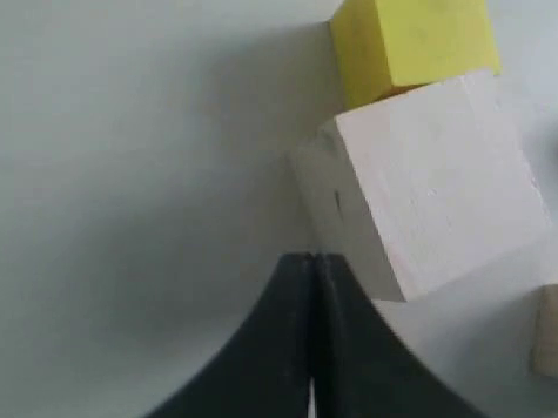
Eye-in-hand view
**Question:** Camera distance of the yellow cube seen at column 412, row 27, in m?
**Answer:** About 0.272m from the camera.

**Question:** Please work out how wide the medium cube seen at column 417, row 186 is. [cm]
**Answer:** 10.5cm wide.

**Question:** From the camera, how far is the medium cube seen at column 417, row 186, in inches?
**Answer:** Roughly 9.4in from the viewpoint.

